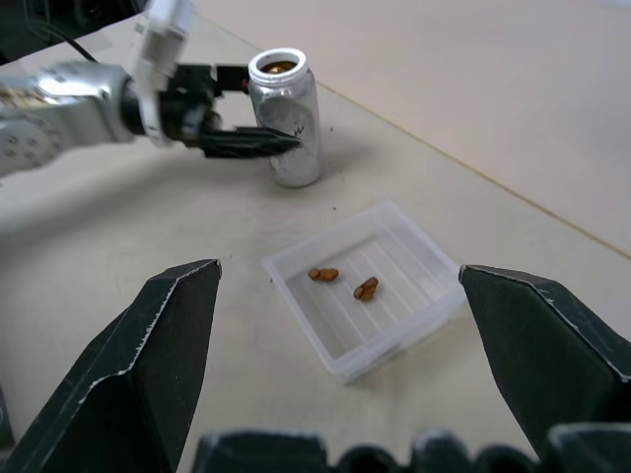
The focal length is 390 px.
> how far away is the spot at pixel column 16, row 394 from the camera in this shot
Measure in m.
0.247 metres.
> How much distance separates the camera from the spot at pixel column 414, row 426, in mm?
216 millimetres.
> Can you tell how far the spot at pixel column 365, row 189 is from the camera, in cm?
33.9 centimetres.
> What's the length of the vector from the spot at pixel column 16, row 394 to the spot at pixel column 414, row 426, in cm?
24.7 centimetres.
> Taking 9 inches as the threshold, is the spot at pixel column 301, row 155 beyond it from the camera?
Yes.
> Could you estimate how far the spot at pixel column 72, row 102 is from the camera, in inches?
11.5 inches.
